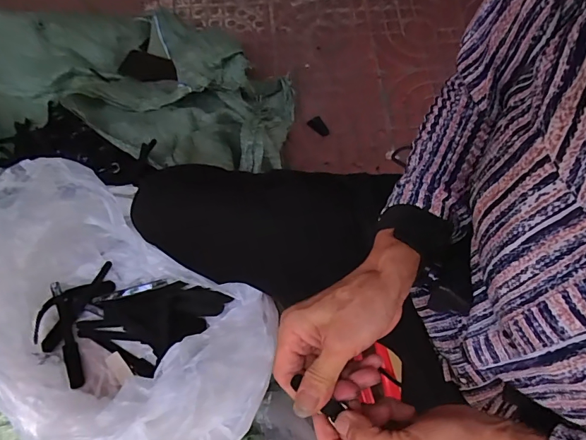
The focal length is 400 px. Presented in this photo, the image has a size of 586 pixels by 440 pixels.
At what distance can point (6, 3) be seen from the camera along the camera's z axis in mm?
1345

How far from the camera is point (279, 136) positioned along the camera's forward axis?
94.5cm

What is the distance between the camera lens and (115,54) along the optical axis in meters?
1.115

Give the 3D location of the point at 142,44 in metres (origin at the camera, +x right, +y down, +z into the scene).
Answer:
(-0.375, -0.441, 1.121)

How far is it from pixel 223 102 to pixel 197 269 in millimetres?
520

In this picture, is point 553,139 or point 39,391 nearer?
point 553,139

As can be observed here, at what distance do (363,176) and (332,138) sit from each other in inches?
20.22

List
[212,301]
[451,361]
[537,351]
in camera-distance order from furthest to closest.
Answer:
[212,301]
[451,361]
[537,351]

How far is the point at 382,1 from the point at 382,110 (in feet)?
1.273

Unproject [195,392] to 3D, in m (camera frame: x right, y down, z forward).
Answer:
(-0.095, 0.172, 0.398)

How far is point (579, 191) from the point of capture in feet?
0.572

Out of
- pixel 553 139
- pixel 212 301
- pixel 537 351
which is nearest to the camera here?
pixel 553 139

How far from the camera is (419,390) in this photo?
426 millimetres

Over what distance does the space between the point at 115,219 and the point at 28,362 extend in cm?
18.8

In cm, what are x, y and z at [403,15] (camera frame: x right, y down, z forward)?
(31.0, -55.9, 113.3)

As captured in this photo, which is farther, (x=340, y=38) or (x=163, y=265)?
(x=340, y=38)

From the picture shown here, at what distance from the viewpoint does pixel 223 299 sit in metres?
0.522

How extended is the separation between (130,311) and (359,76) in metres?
0.784

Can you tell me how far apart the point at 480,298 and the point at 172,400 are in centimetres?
31.8

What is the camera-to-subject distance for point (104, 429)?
0.409 m

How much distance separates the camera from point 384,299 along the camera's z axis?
261mm

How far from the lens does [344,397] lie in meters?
0.266

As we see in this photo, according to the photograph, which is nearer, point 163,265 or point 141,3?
point 163,265
